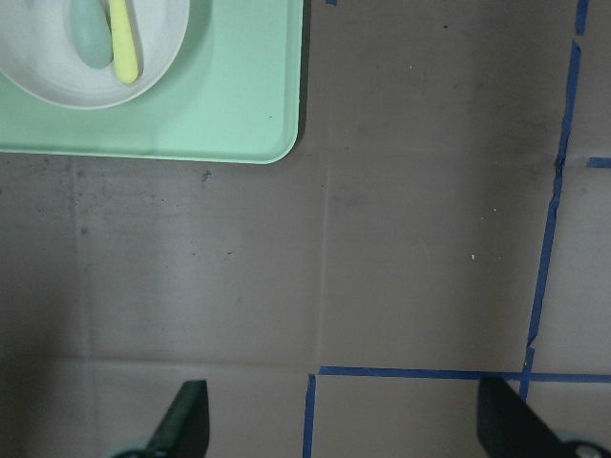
From where this photo was taken, how far away is the plate near column 56, row 76? The distance from the camera to the plate near column 56, row 76 comes out to 42.0 cm.
What's the distance from my viewpoint to the spot at pixel column 389, row 219? From the viewpoint of this photo, the spot at pixel column 389, row 219 is 45.3 cm away.
Any idea how far the spot at pixel column 188, row 207 is from the plate near column 56, row 76? From the spot at pixel column 188, row 207 to the plate near column 56, row 76 it is 17.3 cm.
Please verify whether the lens is less than 50 cm from the spot at pixel column 361, row 72. Yes or no? Yes
If you stretched a string from the spot at pixel column 501, row 182 straight to the spot at pixel column 389, row 219, how long would it be? A string stretched from the spot at pixel column 501, row 182 to the spot at pixel column 389, row 219 would measure 11.7 cm.
Distance from the spot at pixel column 574, row 98 to the spot at pixel column 573, row 27? Between the spot at pixel column 573, row 27 and the spot at pixel column 574, row 98, the distance is 6.6 cm.
How far away does the spot at pixel column 188, row 207 sit from the point where this was shot? The distance between the lens and the spot at pixel column 188, row 207 is 44.8 cm.
How far from the camera would you say the spot at pixel column 109, row 261 is? Measured from the camera, the spot at pixel column 109, row 261 is 45.9 cm away.
